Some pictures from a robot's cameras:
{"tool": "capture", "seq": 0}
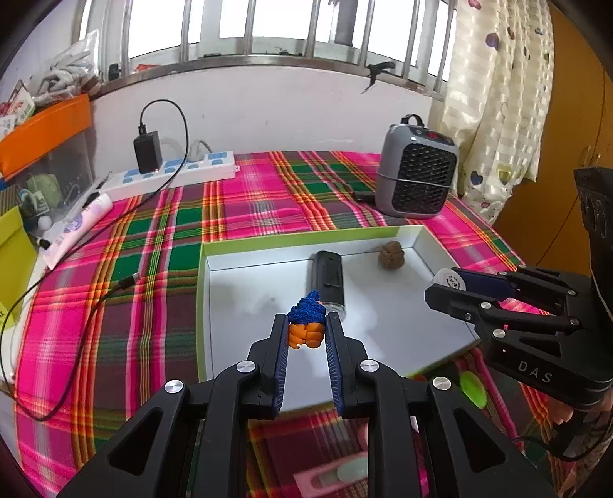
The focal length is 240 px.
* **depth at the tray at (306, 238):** 22.2 centimeters
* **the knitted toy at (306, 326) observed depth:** 11.6 centimeters
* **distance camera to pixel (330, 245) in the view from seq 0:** 23.6 centimeters
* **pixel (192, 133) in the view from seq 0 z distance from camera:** 44.1 centimeters
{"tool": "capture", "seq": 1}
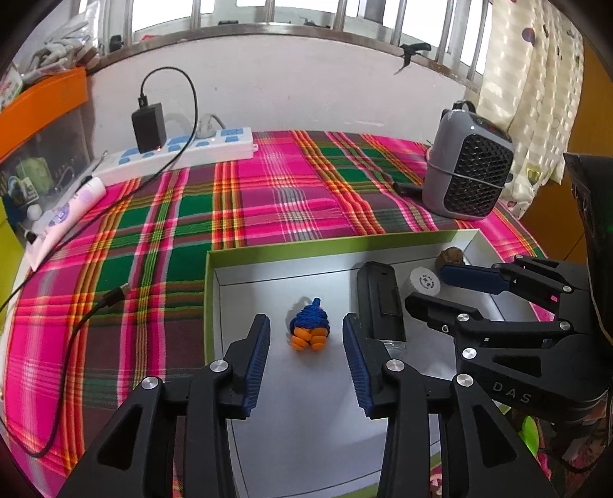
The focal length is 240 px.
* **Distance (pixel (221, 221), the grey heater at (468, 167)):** 25.8 centimeters
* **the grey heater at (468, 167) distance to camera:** 19.9 centimeters
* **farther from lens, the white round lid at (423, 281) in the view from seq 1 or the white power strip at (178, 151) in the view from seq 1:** the white power strip
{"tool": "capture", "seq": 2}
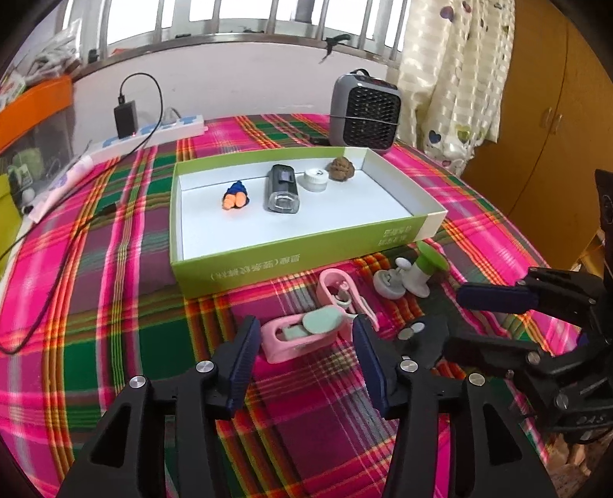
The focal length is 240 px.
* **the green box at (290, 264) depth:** 15.9 centimeters
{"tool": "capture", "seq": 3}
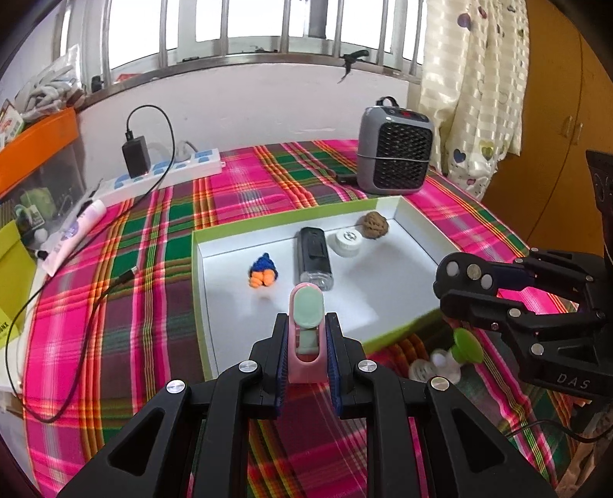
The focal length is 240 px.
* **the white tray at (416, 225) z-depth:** 25.7 centimeters
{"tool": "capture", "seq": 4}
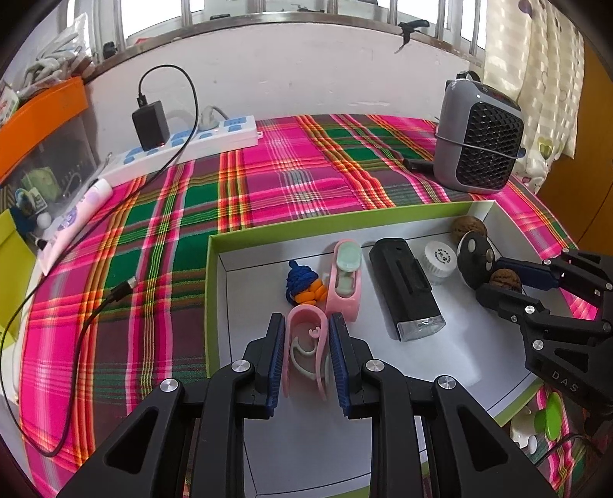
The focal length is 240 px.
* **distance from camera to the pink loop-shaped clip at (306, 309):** 11.8 centimeters
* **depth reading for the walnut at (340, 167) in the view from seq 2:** 26.2 centimeters
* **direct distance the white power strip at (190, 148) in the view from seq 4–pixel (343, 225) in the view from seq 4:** 24.6 centimeters
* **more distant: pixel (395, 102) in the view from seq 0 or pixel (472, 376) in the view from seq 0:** pixel (395, 102) in the view from seq 0
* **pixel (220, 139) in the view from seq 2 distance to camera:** 35.5 centimeters
